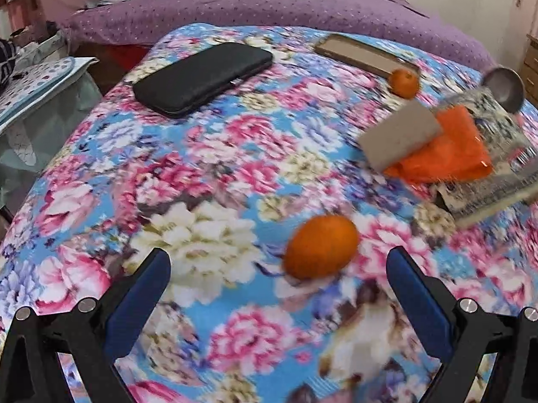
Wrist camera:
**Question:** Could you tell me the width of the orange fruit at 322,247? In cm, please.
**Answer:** It measures about 3.9 cm.

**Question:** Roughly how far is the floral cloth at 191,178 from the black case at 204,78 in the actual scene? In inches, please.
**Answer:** That's roughly 4.8 in.

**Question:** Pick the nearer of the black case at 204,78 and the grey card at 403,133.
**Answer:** the grey card

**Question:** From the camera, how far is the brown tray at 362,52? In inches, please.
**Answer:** That's 13.2 in.

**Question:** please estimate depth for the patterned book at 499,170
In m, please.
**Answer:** 0.135 m from the camera.

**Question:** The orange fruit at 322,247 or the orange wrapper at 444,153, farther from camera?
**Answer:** That's the orange wrapper.

